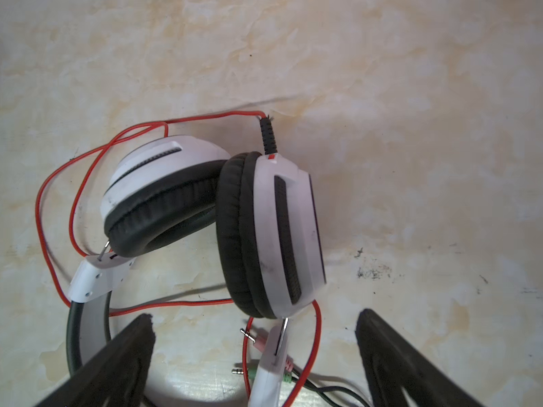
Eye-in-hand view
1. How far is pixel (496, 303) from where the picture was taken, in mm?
about 186 mm
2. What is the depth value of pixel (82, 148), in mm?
about 244 mm
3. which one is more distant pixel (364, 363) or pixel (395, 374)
pixel (364, 363)
